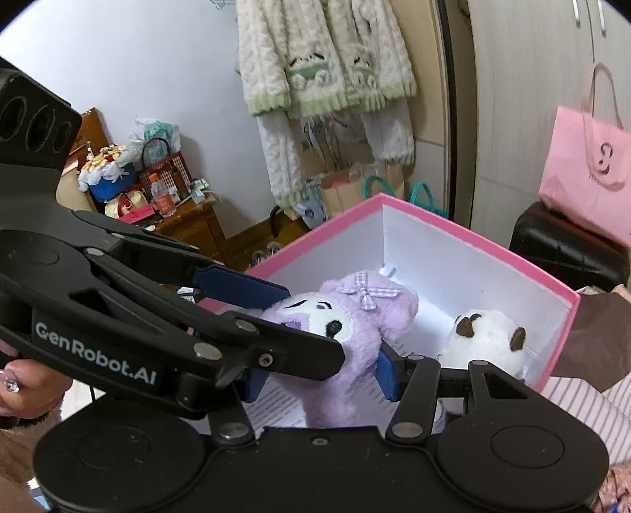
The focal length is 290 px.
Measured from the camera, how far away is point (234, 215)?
148.9cm

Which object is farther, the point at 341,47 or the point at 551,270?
the point at 341,47

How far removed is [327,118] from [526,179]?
3.012 feet

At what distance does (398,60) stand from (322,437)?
39.65 inches

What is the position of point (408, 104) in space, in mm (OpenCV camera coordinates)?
(332, -660, 944)

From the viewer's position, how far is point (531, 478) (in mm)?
33

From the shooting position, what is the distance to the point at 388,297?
15.1 centimetres

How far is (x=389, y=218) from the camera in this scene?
0.936 ft

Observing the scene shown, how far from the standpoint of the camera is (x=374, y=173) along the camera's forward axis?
101.4 centimetres

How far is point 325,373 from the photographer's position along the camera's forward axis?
0.388 feet

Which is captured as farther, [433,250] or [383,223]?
[383,223]

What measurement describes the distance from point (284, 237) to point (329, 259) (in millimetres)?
1371

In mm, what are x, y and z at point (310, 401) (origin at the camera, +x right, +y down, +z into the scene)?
(-5, 56, 127)

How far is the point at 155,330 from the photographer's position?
0.07m

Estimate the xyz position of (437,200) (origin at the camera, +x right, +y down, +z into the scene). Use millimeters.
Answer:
(472, -319, 1108)

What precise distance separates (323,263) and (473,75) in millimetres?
926

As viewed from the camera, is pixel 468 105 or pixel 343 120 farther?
pixel 343 120

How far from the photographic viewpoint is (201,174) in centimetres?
126.7

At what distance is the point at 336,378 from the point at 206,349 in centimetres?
7.0

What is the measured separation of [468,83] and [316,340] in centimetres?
104.2

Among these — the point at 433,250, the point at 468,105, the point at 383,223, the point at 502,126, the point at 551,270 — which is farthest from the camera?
the point at 468,105

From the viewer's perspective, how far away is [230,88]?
1.11 m

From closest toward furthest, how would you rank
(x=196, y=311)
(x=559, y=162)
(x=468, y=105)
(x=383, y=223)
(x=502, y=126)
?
(x=196, y=311)
(x=383, y=223)
(x=559, y=162)
(x=502, y=126)
(x=468, y=105)
